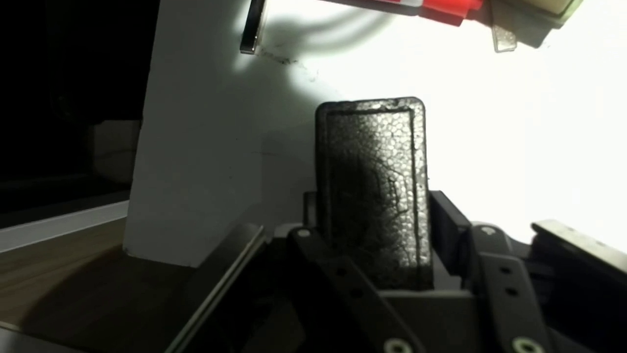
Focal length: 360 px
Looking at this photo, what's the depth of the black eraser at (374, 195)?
14.5 centimeters
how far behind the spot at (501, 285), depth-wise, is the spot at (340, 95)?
12.0 centimeters
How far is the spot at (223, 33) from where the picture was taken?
22.5 centimeters
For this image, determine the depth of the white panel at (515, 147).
18.3 centimeters
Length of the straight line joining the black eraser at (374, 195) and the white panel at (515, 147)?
8.9 centimeters
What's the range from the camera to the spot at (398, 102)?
15.3 centimeters
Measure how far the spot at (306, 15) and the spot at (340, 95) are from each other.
5.2 centimeters
